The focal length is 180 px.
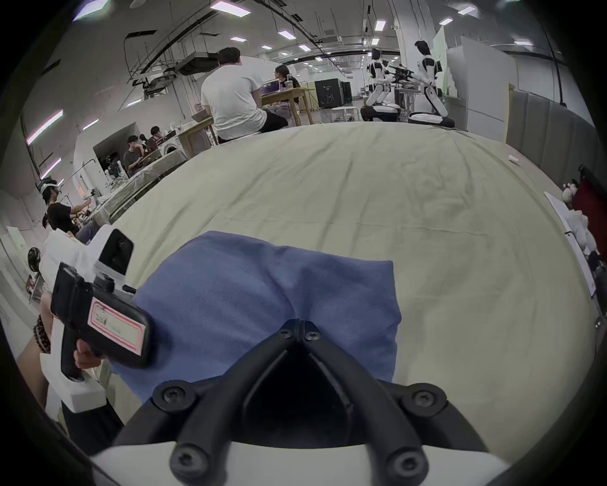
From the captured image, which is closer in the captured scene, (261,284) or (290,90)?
(261,284)

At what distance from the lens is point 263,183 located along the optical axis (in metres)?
0.343

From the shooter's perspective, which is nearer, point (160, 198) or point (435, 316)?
point (435, 316)

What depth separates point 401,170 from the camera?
28.8 centimetres

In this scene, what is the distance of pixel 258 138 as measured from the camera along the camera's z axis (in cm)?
79.2

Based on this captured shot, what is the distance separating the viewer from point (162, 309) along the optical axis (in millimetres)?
139

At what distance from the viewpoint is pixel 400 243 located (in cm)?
17.6

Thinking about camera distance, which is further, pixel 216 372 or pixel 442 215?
pixel 442 215

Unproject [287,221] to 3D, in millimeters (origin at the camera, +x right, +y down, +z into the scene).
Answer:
(-21, -29, 238)

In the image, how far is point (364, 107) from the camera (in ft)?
8.422

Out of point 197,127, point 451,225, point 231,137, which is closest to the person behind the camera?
point 451,225

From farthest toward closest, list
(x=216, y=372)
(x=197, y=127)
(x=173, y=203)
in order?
1. (x=197, y=127)
2. (x=173, y=203)
3. (x=216, y=372)

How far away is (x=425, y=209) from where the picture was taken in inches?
8.03

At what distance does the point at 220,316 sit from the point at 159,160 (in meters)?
2.105

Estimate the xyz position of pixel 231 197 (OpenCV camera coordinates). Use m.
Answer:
(-0.145, -0.092, 0.334)

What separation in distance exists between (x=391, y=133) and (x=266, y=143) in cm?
47.3

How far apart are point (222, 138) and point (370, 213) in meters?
1.409

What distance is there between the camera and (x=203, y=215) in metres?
0.308

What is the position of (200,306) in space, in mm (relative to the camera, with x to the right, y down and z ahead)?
(-90, 54, 133)

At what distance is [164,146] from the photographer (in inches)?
73.12

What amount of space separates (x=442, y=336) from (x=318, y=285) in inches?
4.41

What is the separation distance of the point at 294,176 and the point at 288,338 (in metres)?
0.310

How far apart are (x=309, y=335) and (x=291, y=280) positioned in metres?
0.056
